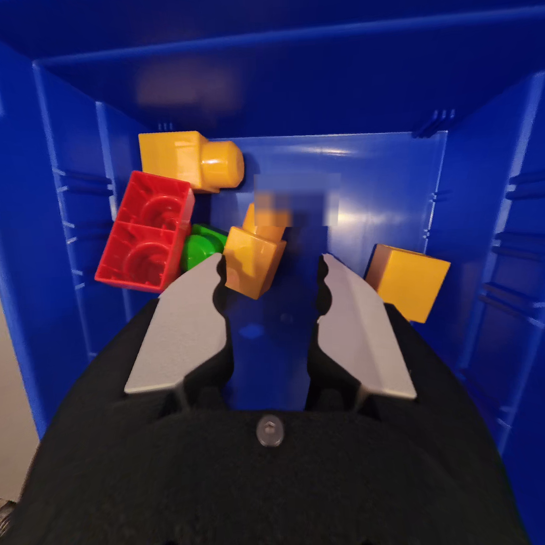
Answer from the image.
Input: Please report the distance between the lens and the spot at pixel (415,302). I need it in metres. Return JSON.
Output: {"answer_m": 0.132}
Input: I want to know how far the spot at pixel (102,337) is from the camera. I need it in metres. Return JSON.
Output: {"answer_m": 0.130}
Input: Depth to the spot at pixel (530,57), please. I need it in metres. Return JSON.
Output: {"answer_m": 0.081}
